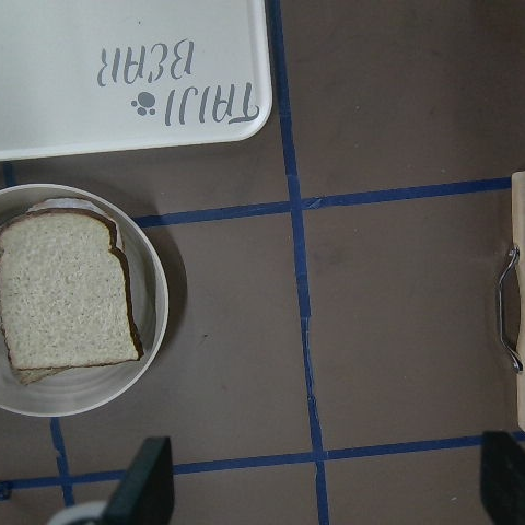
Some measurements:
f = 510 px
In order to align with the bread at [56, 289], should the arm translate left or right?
Left
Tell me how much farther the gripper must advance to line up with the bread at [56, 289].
26.9 cm
